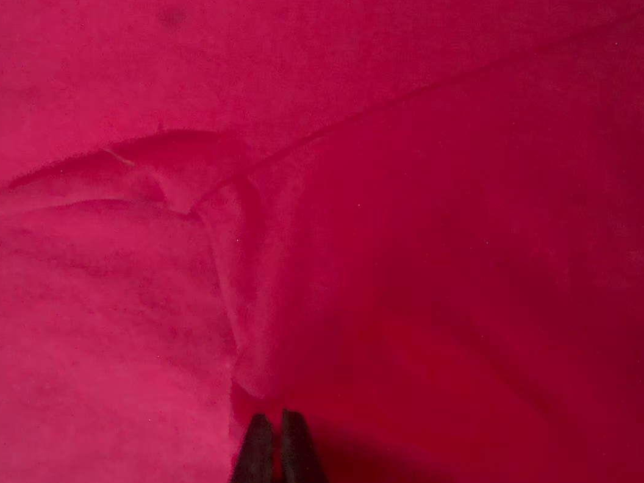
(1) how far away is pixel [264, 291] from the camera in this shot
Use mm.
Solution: 116 millimeters
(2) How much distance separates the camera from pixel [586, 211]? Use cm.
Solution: 10.9 centimeters
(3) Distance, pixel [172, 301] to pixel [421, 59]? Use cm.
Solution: 9.4 centimeters
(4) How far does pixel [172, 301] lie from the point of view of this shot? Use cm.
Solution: 12.1 centimeters
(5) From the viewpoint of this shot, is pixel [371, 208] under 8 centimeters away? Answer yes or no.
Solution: no
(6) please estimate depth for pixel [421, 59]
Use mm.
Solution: 105 millimeters
